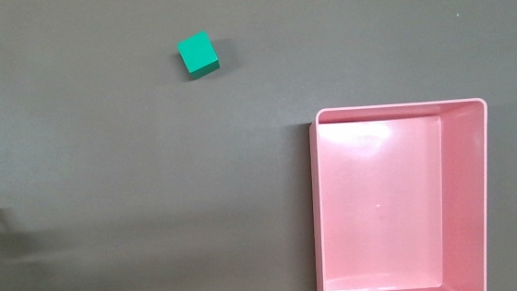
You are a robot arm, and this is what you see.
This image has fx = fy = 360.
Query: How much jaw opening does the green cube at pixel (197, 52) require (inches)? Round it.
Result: About 2 inches
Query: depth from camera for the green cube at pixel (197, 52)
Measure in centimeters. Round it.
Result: About 55 centimeters
